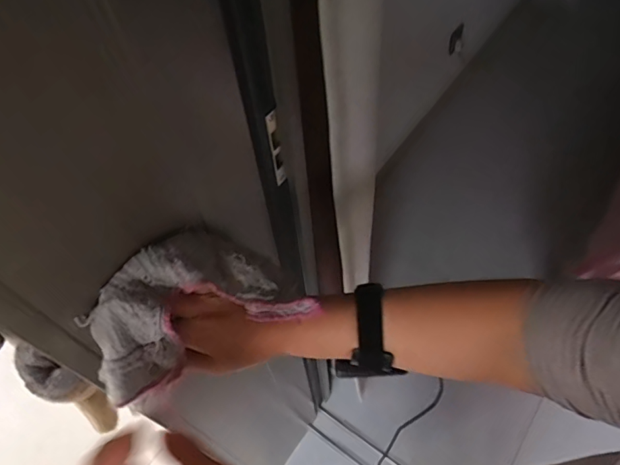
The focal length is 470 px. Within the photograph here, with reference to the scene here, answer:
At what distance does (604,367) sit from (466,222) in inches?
47.48

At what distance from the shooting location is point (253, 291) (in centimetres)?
39.5

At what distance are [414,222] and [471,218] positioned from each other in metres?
0.175

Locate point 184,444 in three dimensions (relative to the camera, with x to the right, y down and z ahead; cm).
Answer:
(-8.8, 14.9, 32.8)

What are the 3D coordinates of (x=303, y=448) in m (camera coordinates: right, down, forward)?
(-0.018, 0.596, 1.291)

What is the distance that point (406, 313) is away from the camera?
39.2 centimetres

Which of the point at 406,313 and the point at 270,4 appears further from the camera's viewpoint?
the point at 406,313

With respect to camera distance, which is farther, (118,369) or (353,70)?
(353,70)

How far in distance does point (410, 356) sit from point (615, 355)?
0.156m

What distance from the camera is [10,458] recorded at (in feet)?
4.236

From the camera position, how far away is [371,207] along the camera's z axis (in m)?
0.723

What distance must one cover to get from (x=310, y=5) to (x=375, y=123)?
0.722 ft

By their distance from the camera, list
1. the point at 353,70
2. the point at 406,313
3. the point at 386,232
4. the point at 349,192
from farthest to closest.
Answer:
the point at 386,232 → the point at 349,192 → the point at 353,70 → the point at 406,313

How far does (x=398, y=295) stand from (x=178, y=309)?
0.188 metres

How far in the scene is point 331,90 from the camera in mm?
457

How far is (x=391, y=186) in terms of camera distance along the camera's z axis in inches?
56.29

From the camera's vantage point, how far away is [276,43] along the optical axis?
380 mm

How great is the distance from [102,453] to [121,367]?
7.1 centimetres

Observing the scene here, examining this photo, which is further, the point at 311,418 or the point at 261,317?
the point at 311,418

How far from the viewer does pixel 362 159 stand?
583 mm

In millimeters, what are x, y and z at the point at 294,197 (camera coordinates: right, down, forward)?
(-17, -40, 535)

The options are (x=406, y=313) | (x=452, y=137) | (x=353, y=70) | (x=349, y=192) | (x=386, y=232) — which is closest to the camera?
(x=406, y=313)

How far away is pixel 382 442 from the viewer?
1289 millimetres
